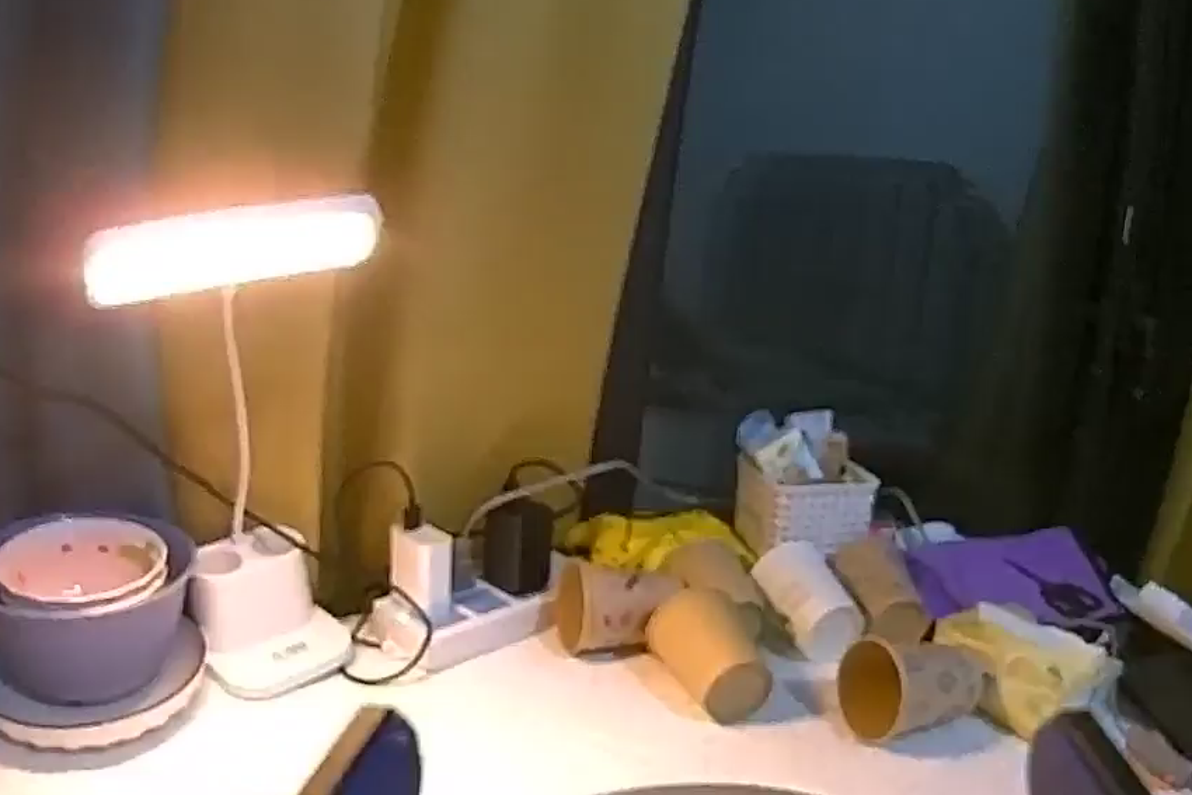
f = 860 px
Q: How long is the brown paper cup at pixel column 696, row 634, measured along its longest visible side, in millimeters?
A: 99 millimeters.
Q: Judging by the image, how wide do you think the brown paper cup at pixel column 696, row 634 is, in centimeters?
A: 5.7 centimeters.
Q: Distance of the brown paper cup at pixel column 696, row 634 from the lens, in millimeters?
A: 578 millimeters.
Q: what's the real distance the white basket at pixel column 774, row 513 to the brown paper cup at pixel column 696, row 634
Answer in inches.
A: 6.7 inches.
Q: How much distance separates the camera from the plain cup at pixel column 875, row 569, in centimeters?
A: 69.7 centimeters.
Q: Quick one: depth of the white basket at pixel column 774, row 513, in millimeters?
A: 716 millimeters.
